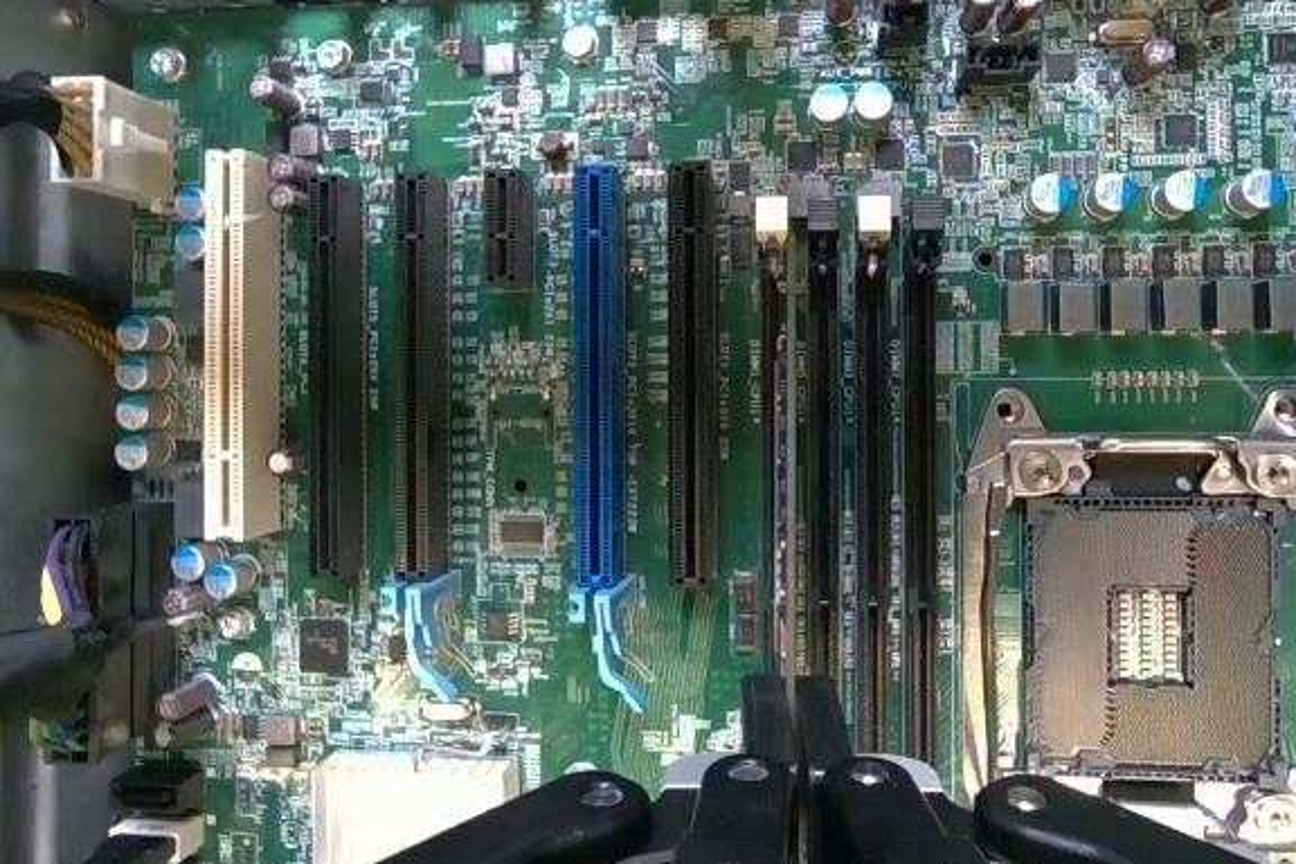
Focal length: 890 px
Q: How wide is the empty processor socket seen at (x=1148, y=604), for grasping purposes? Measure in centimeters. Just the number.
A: 4.8
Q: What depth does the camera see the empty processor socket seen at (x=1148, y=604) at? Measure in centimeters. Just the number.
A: 18.5
